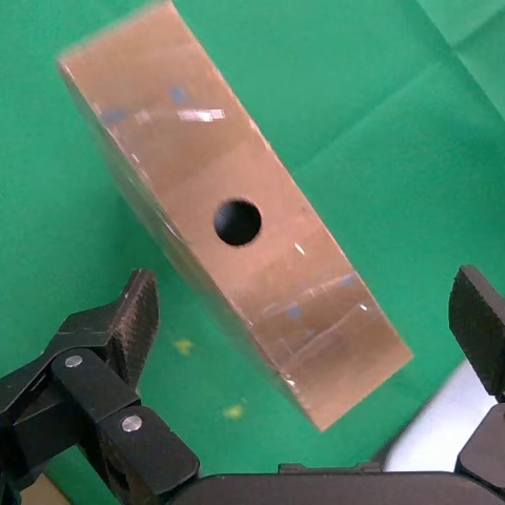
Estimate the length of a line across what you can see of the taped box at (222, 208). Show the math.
Real size ≈ 17.9 cm
Edges: (102, 33), (356, 402)
Apparent size = √((356 − 102)² + (402 − 33)²) = 448 px
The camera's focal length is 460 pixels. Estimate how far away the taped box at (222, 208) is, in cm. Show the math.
Depth = focal length × real size / apparent size = 460 × 17.9 / 448 = 18.4 cm
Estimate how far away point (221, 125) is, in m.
0.19
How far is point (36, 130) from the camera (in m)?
0.37
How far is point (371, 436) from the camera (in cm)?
46.8
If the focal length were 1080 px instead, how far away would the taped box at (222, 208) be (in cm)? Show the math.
Depth = focal length × real size / apparent size = 1080 × 17.9 / 448 = 43.2 cm
